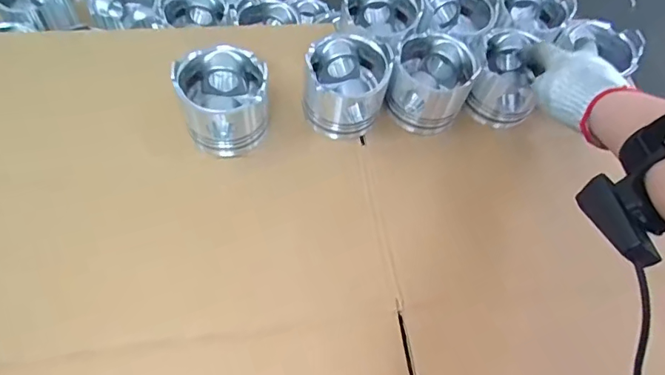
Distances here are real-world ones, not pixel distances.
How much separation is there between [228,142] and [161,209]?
0.103m

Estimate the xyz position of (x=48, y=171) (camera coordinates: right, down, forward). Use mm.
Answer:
(-313, -18, 521)

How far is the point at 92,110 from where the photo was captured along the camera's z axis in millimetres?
578

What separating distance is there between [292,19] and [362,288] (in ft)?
1.308

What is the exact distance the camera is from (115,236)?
48.9cm

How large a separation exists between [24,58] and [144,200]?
0.245 m

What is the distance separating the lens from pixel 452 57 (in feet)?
1.754

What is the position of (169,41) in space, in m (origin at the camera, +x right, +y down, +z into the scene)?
(-0.212, -0.189, 0.615)

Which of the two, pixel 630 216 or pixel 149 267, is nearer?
pixel 630 216

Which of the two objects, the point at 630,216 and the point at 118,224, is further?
the point at 118,224

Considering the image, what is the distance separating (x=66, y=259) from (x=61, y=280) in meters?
0.021

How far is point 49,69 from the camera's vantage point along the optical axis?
580 mm

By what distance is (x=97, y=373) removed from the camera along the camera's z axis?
42.2cm

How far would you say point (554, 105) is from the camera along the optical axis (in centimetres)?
44.2

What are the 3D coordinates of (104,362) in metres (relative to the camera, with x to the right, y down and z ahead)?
(-0.206, 0.158, 0.428)

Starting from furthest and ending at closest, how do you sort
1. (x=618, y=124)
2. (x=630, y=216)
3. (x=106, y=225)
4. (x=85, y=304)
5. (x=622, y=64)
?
(x=622, y=64) > (x=106, y=225) > (x=85, y=304) > (x=618, y=124) > (x=630, y=216)

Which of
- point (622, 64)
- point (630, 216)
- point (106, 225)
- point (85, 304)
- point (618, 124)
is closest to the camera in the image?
point (630, 216)

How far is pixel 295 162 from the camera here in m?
0.535

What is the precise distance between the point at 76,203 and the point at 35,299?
10.6cm

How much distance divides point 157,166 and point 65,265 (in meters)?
0.141

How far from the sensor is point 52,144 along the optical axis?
54.5cm

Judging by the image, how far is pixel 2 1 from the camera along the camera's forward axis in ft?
2.064

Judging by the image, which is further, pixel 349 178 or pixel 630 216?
pixel 349 178
